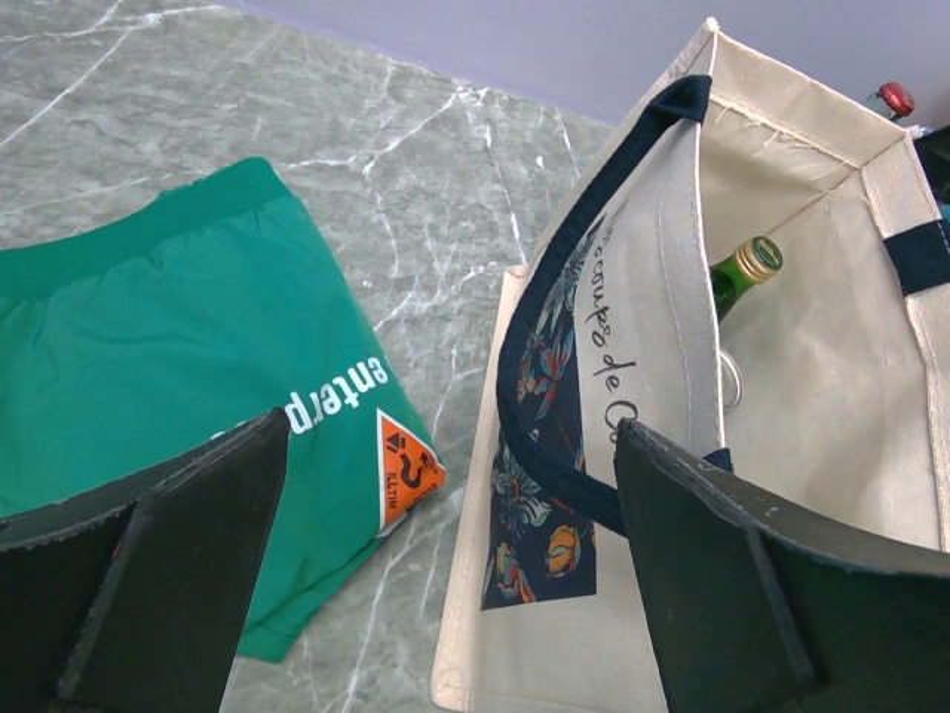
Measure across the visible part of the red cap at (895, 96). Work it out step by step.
True span ~ 2.6 cm
Edge pixels: (884, 85), (910, 111)
Span in pixels = sqrt((910 - 884)**2 + (111 - 85)**2) = 37 px
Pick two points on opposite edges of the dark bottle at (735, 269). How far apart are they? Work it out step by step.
True span ~ 2.4 cm
Edge pixels: (726, 258), (751, 287)
Span in pixels = sqrt((751 - 726)**2 + (287 - 258)**2) = 38 px
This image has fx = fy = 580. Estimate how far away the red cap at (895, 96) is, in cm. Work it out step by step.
Distance = focal length * true span / span in pixels = 580 * 2.6 / 37 = 40.8 cm
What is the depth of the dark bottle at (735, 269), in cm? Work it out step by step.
Distance = focal length * true span / span in pixels = 580 * 2.4 / 38 = 36.6 cm
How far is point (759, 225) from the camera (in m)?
0.399
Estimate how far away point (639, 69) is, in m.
0.620
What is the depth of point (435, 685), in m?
0.355
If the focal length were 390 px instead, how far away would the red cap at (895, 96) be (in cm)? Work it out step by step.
Distance = focal length * true span / span in pixels = 390 * 2.6 / 37 = 27.4 cm
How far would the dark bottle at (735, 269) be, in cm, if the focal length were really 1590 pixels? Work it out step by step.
Distance = focal length * true span / span in pixels = 1590 * 2.4 / 38 = 100.4 cm
